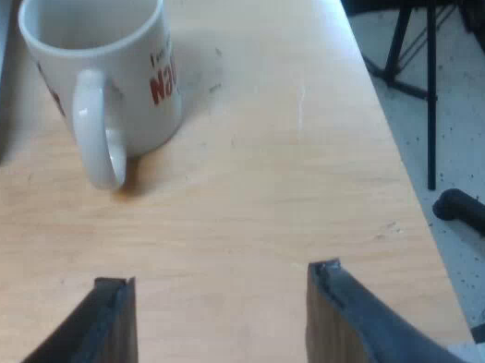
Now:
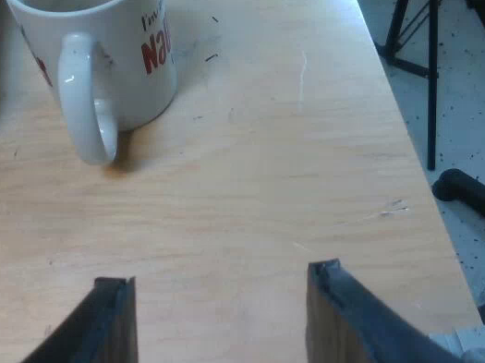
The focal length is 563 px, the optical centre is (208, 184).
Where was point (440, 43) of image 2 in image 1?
[439, 67]
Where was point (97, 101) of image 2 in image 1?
[108, 130]
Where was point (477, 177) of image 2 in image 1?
[477, 197]
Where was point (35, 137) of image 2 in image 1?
[48, 163]
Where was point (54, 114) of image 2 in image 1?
[65, 141]
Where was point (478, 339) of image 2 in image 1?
[469, 354]
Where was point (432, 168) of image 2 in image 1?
[433, 188]
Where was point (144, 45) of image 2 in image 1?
[152, 79]
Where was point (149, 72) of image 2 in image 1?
[156, 103]
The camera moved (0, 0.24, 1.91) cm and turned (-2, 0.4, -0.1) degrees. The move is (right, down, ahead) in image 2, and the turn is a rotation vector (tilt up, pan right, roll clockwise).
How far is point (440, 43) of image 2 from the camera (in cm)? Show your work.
Match in image 1: (439, 67)
Lens distortion: small
Corrected for the turn = (439, 67) rotated by (2, -0.4, 0.1) degrees = (436, 47)
Shift in x = 436 − 440 = -4 px, too small to triangulate
Estimated depth ≈ 140.8 cm
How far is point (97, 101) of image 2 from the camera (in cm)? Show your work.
Match in image 1: (108, 130)
Lens distortion: small
Corrected for the turn = (108, 130) rotated by (2, -0.4, 0.1) degrees = (104, 110)
Shift in y = 110 − 101 = 9 px, too small to triangulate
Estimated depth ≈ 32.1 cm
